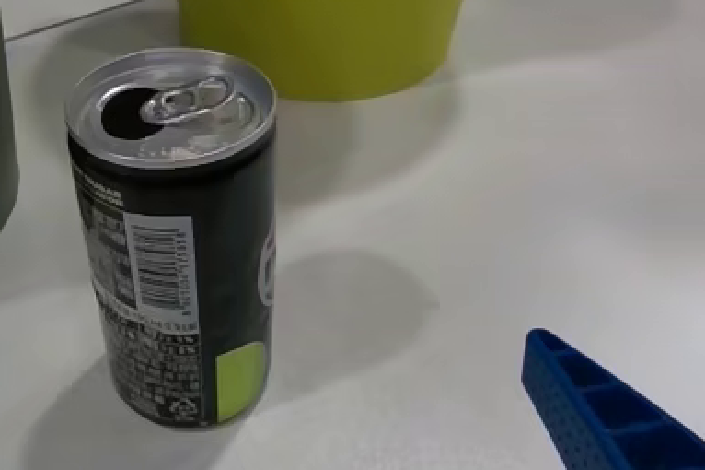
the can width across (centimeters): 5.0
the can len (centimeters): 11.2
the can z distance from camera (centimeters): 17.6
